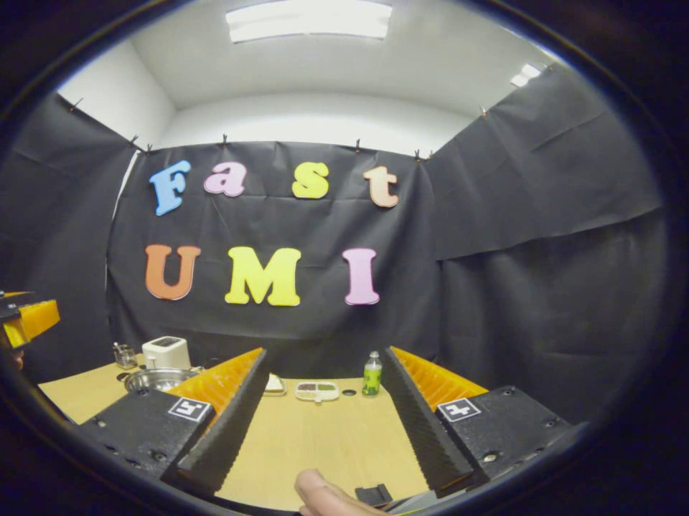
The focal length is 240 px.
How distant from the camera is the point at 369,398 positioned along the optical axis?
2.193 feet

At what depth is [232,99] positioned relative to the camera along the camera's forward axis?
135.2 centimetres

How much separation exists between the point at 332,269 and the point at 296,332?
0.39 metres

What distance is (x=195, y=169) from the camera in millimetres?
1038

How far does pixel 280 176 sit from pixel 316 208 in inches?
12.71

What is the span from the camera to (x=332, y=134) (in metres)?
1.51

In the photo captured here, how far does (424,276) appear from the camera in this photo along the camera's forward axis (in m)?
1.17

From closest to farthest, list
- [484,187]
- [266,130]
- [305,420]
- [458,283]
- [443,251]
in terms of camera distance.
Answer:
[305,420]
[484,187]
[458,283]
[443,251]
[266,130]

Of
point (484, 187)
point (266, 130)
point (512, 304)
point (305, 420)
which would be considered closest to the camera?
point (305, 420)

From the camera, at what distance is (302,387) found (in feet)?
2.41

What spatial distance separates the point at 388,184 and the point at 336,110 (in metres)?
1.04

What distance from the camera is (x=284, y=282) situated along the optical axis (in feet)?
3.55

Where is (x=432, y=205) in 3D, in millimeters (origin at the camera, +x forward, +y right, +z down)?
(1309, 543, -365)

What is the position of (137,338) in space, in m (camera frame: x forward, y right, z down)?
(0.725, -1.019, 0.456)

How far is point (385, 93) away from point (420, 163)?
129.8 centimetres

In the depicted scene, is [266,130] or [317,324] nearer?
[317,324]

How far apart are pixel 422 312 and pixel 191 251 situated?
1217 mm

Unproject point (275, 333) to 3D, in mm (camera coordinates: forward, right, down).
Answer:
(997, -318, 406)

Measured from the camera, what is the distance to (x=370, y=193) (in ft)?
4.27

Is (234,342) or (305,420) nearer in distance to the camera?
(305,420)

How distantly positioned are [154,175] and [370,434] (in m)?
1.65

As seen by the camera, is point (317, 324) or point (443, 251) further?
point (443, 251)

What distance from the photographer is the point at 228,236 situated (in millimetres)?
1061
